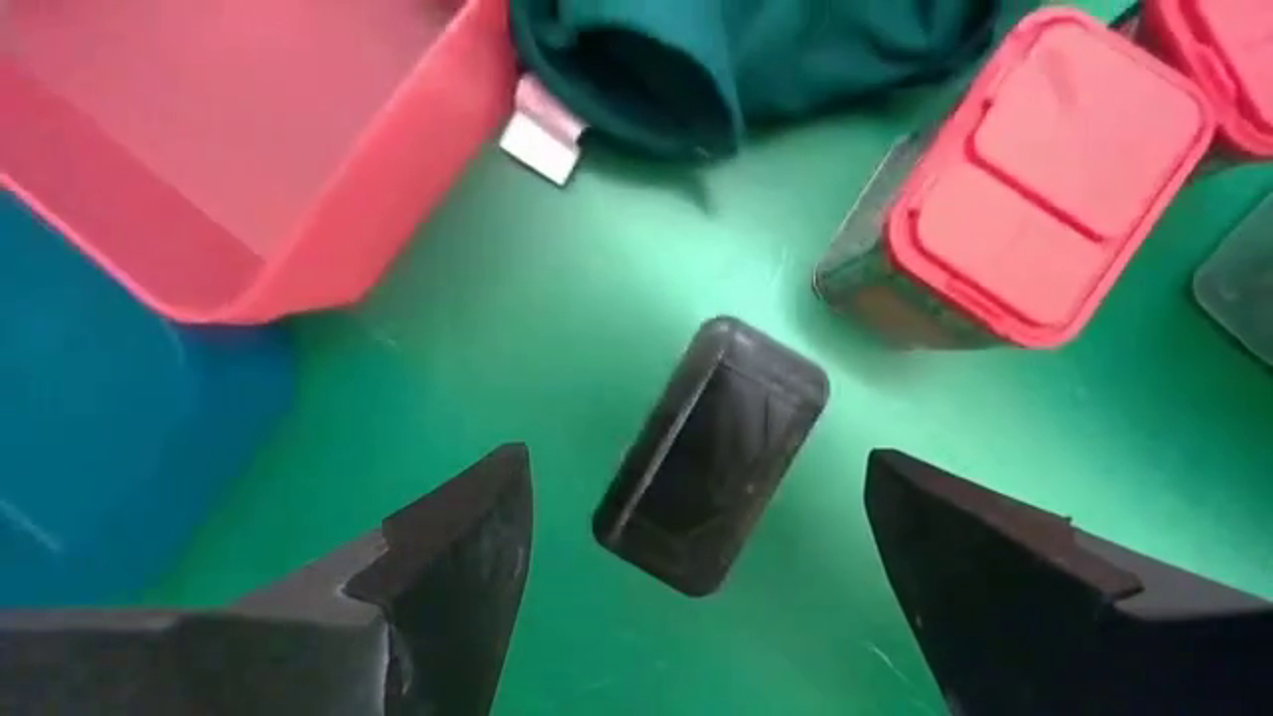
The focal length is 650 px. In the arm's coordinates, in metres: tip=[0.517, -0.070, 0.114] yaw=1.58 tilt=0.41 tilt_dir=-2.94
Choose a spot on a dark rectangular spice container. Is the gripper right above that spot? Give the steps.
Dark rectangular spice container: at (711, 456)
Spot straight below the gripper: (706, 453)
Gap right in the picture ~ 0.001 m
Gap up in the picture ~ -0.001 m
Picture right, in the arm's axes = (cos(yaw), sin(yaw)) = (cos(1.58), sin(1.58)) = (-0.009, 1.000)
Picture up, in the arm's axes = (-sin(yaw), cos(yaw)) = (-1.000, -0.009)
Move = gap right * picture right + gap up * picture up = 0.001 * (-0.009, 1.000) + (-0.001) * (-1.000, -0.009) = (0.001, 0.001) m
Goal = tip + move = (0.517, -0.070) + (0.001, 0.001) = (0.518, -0.069) m
Distance to move = sqrt(0.001**2 + 0.001**2) = 0.001 m
Lined up (within 0.02 m)? 0.001 < 0.02, so yes
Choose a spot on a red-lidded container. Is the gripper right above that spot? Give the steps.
Red-lidded container: at (1035, 170)
Spot straight below the gripper: (706, 453)
Gap right in the picture ~ 0.069 m
Gap up in the picture ~ 0.060 m
Picture right, in the arm's axes = (cos(yaw), sin(yaw)) = (cos(1.58), sin(1.58)) = (-0.009, 1.000)
Picture up, in the arm's axes = (-sin(yaw), cos(yaw)) = (-1.000, -0.009)
Move = gap right * picture right + gap up * picture up = 0.069 * (-0.009, 1.000) + 0.060 * (-1.000, -0.009) = (-0.061, 0.068) m
Goal = tip + move = (0.517, -0.070) + (-0.061, 0.068) = (0.456, -0.002) m
Distance to move = sqrt((-0.061)**2 + 0.068**2) = 0.091 m
Lined up (within 0.02 m)? 0.091 >= 0.02, so no
